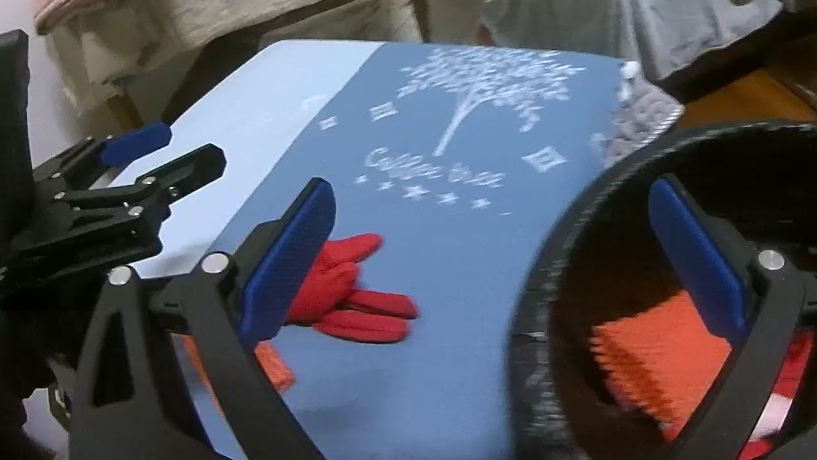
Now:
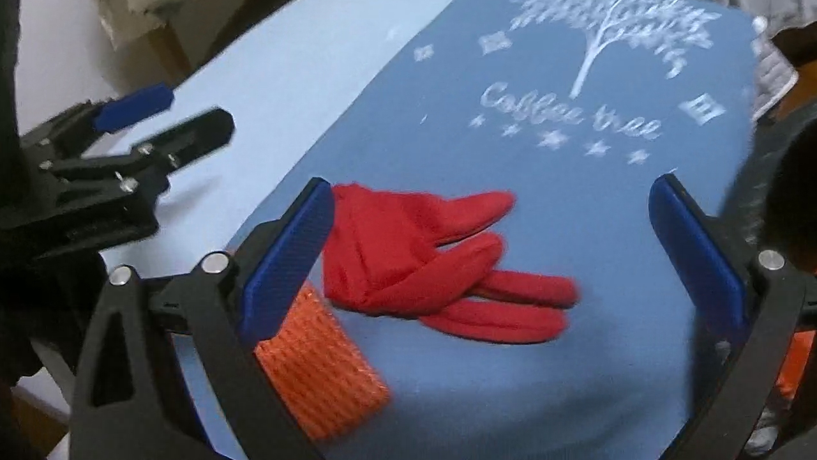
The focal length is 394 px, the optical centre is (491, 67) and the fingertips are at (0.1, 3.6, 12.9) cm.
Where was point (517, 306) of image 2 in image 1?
[374, 316]
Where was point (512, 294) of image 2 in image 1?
[368, 307]
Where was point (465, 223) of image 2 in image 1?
[344, 257]
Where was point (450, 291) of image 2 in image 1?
[324, 303]
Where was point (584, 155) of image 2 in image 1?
[438, 204]
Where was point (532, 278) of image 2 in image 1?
[381, 296]
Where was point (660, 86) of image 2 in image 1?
[513, 140]
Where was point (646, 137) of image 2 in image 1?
[490, 186]
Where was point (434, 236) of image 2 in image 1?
[322, 267]
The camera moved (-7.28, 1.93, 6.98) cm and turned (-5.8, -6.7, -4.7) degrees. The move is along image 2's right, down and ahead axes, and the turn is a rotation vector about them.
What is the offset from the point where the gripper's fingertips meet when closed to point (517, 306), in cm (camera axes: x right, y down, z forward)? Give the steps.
Match in image 1: (374, 316)
Lens distortion: too large to triangulate
Depth ≈ 15.7 cm
Right of the camera ≈ 1.2 cm
Down from the camera ≈ 11.0 cm
Offset = (right, down, depth) − fingertips = (1.2, 11.0, 15.7) − (0.1, 3.6, 12.9) = (1.1, 7.4, 2.8) cm
Is that point where the fingertips would close? no
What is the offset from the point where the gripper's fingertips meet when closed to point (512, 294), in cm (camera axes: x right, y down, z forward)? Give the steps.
Match in image 1: (368, 307)
Lens distortion: too large to triangulate
Depth ≈ 16.0 cm
Right of the camera ≈ 0.9 cm
Down from the camera ≈ 10.5 cm
Offset = (right, down, depth) − fingertips = (0.9, 10.5, 16.0) − (0.1, 3.6, 12.9) = (0.8, 6.9, 3.1) cm
Is that point where the fingertips would close? no
